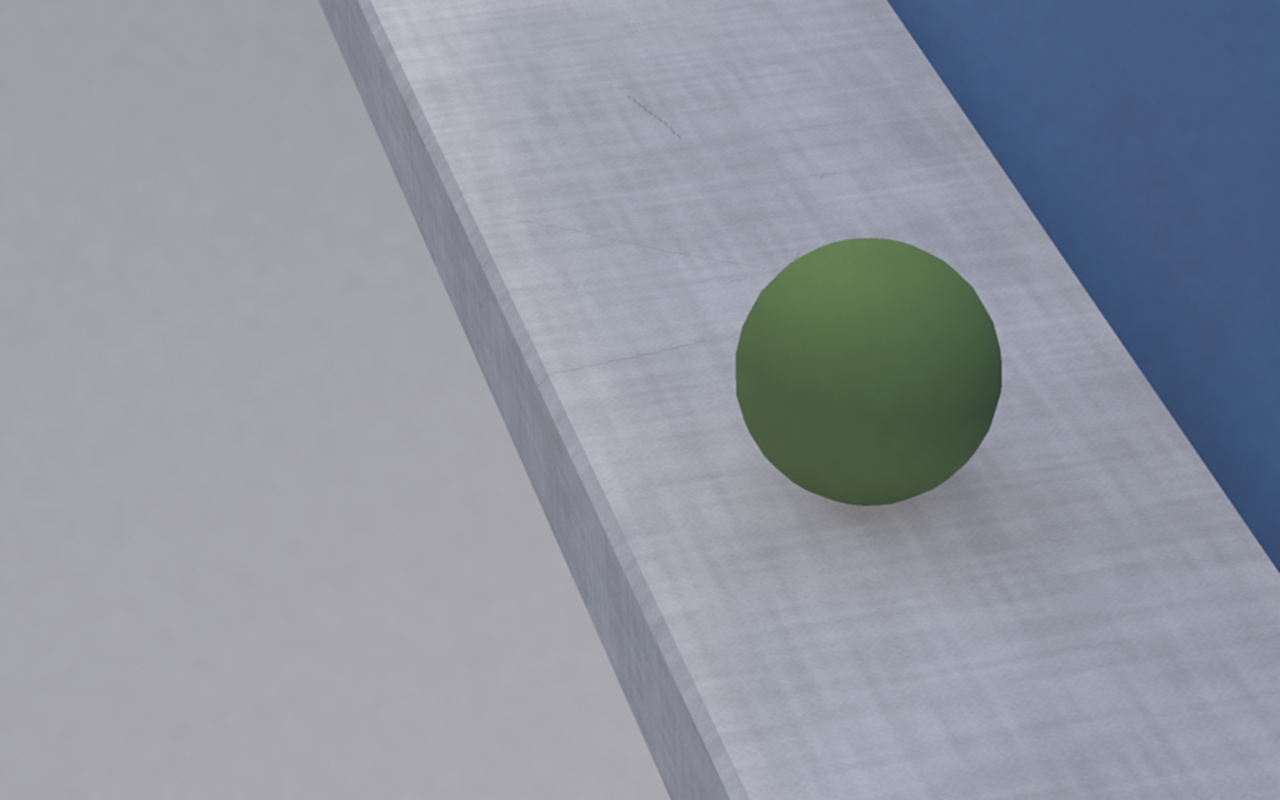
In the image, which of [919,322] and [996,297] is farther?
[996,297]

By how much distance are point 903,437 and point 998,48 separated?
14.5 cm

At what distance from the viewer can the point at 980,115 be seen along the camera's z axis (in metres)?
0.699

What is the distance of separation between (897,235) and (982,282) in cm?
2.4

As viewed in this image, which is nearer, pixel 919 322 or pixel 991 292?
pixel 919 322

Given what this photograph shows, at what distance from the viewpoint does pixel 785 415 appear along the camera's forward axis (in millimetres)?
560

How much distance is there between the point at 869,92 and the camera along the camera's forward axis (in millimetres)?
721

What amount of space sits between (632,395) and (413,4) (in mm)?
182

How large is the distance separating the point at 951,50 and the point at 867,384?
176mm

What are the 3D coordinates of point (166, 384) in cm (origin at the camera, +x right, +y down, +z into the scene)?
(-34.2, -1.1, 258.9)

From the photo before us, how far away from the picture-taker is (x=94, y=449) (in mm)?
2510

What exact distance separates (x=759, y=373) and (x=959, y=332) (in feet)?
0.105

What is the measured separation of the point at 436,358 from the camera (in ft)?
8.560

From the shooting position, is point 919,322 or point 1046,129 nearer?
point 919,322

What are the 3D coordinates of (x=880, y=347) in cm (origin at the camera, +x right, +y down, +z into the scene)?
(3.7, -0.8, 55.4)

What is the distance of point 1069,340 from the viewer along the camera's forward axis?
0.627 metres

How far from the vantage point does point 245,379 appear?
2.592m

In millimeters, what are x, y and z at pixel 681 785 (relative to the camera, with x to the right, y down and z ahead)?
(6, 59, 549)

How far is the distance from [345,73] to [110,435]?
2.059ft

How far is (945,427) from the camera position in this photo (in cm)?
55.9

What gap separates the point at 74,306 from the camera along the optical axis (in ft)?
8.864
